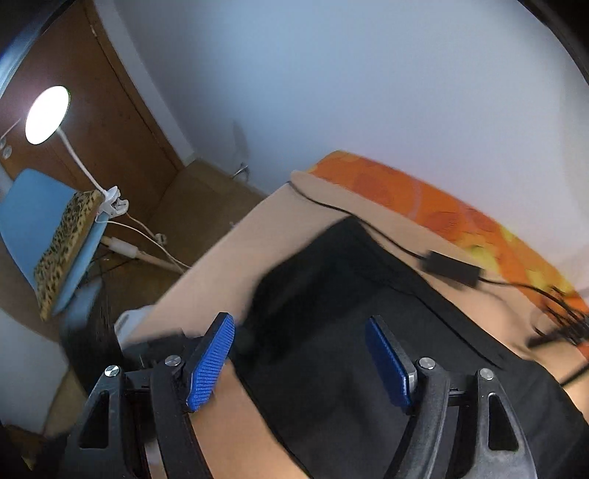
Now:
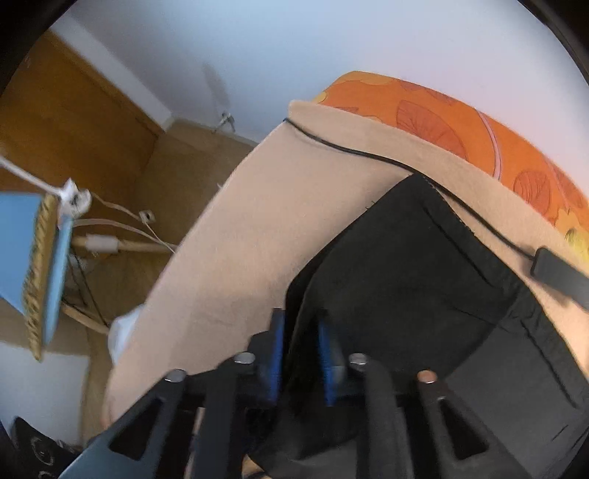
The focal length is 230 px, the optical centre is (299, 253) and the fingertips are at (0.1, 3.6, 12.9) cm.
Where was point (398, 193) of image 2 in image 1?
[337, 227]
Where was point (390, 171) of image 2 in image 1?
[339, 215]
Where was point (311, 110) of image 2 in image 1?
[304, 177]
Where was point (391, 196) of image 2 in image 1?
[332, 229]
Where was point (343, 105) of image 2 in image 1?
[324, 175]
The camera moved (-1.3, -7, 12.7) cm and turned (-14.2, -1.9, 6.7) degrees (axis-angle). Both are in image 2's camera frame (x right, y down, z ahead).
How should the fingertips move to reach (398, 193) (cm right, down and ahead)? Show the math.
In image 1: (337, 227)
Lens distortion: too large to triangulate
Depth ≈ 13.5 cm
Right of the camera ≈ 6.4 cm
Down from the camera ≈ -3.9 cm
Offset = (right, down, depth) - fingertips = (6.4, -3.9, 13.5) - (0.1, 3.6, 12.9) = (6.3, -7.5, 0.6) cm
Would closing now pinch that exact spot? no
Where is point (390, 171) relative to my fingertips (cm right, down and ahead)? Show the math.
In image 1: (339, 215)
Lens distortion: too large to triangulate
Depth ≈ 15.4 cm
Right of the camera ≈ 6.8 cm
Down from the camera ≈ -6.2 cm
Offset = (right, down, depth) - fingertips = (6.8, -6.2, 15.4) - (0.1, 3.6, 12.9) = (6.7, -9.8, 2.5) cm
Would closing now pinch that exact spot? no
